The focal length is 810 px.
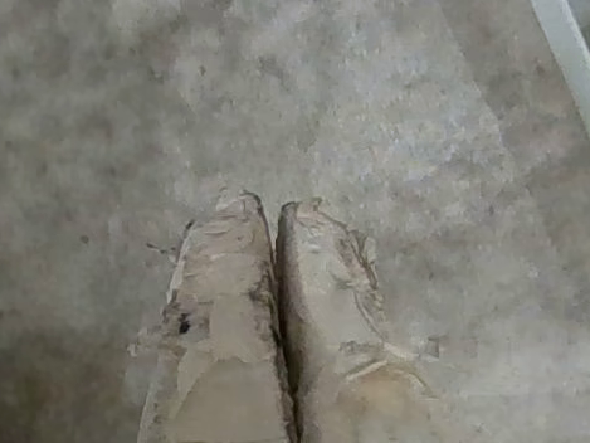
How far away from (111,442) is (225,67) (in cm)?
24.7

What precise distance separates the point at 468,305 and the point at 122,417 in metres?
0.224

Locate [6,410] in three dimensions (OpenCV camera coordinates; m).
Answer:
(-0.184, 0.121, 0.496)

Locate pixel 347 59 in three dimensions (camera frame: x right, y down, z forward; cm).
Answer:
(2.7, -8.5, 44.4)

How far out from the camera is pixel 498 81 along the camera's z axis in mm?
453

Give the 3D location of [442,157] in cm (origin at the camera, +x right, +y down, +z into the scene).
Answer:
(8.0, -3.4, 46.3)

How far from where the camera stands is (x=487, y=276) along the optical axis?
486 millimetres

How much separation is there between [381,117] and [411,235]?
0.232 feet

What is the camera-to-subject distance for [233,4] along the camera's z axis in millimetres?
432

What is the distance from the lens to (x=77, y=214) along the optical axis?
1.511ft

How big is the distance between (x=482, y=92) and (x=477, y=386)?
17.9 cm

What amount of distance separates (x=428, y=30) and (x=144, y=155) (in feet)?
0.544

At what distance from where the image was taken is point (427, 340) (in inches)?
19.58

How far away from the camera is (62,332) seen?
0.481m

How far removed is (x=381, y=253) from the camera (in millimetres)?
477

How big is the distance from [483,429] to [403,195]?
163mm

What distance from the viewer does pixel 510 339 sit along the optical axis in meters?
0.498

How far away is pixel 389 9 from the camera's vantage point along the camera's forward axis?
1.435ft
